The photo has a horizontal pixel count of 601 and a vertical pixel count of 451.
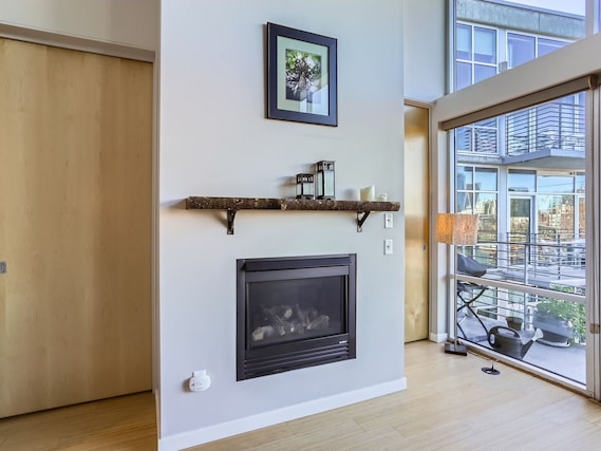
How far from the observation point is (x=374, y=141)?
2578 mm

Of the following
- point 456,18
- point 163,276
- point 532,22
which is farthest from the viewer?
point 456,18

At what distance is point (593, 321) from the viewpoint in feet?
8.34

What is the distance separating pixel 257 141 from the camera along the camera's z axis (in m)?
2.16

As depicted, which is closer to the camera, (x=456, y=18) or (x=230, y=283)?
(x=230, y=283)

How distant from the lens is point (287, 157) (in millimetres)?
2262

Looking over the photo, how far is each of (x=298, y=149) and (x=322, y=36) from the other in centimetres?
86

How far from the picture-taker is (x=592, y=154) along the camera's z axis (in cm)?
254

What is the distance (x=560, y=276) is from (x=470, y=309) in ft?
3.24

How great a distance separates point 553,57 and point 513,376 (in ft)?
8.79

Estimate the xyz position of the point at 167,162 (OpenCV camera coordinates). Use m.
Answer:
(-0.80, -0.38, 1.90)

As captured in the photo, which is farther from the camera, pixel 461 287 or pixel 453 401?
pixel 461 287

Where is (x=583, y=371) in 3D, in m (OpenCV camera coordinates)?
(2.24, 1.16, 2.66)

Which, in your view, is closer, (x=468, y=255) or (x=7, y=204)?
(x=7, y=204)

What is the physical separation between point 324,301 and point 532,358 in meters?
2.17

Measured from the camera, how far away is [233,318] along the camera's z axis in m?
2.08

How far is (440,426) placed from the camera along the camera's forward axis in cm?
217

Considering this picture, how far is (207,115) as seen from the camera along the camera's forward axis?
6.61ft

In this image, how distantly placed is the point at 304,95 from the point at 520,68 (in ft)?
6.59

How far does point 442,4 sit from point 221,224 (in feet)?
12.0

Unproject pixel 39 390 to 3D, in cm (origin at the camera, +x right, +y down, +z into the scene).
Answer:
(-185, 117, 221)

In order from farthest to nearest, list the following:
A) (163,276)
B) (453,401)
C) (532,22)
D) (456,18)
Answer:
(456,18) → (532,22) → (453,401) → (163,276)

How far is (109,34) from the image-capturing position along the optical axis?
2.26 metres
